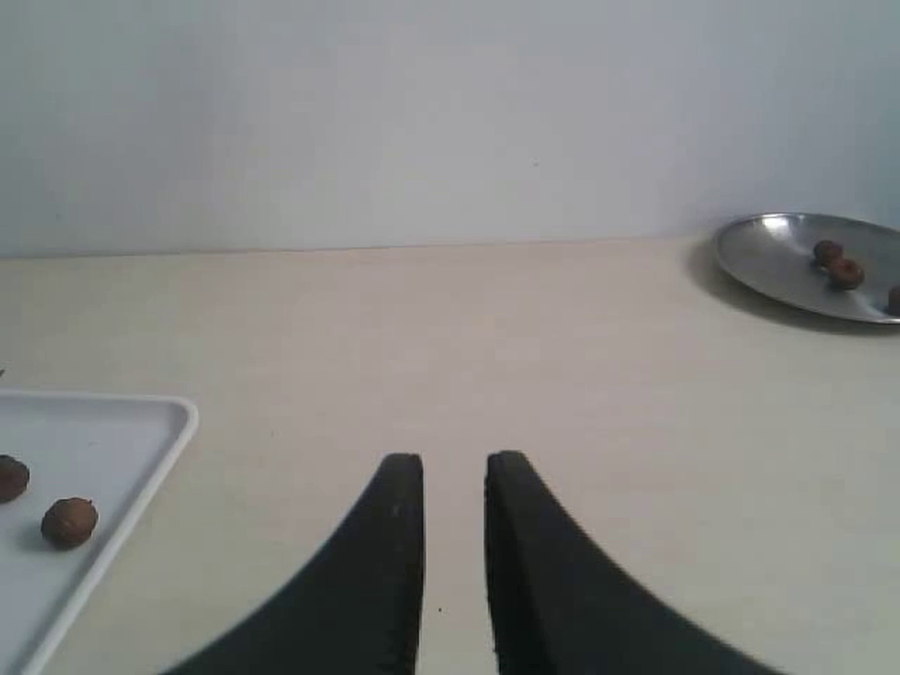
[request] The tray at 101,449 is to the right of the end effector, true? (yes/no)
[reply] No
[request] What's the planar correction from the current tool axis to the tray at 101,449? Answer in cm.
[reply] Left 21.1cm, then down 15.6cm
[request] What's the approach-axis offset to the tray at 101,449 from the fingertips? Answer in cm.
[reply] 27.4cm
